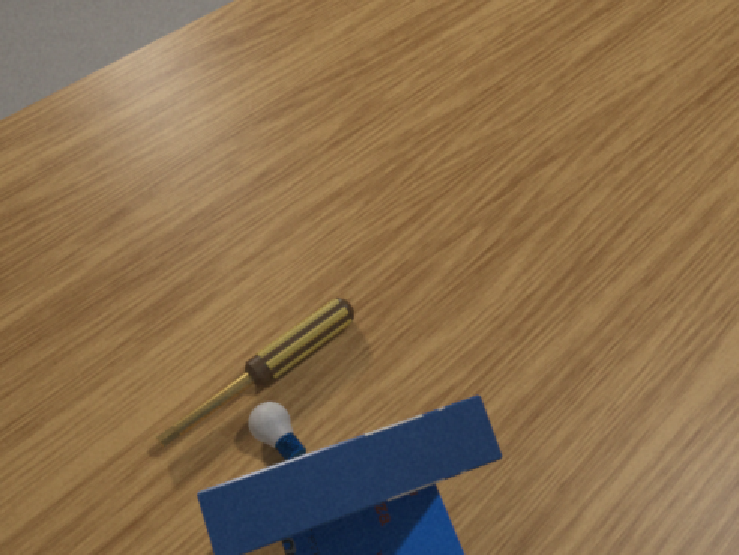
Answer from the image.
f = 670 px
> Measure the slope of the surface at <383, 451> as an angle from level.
22 degrees
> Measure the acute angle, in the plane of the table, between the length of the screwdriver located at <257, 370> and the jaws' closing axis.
44 degrees
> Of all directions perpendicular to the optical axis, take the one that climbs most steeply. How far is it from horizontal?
37 degrees
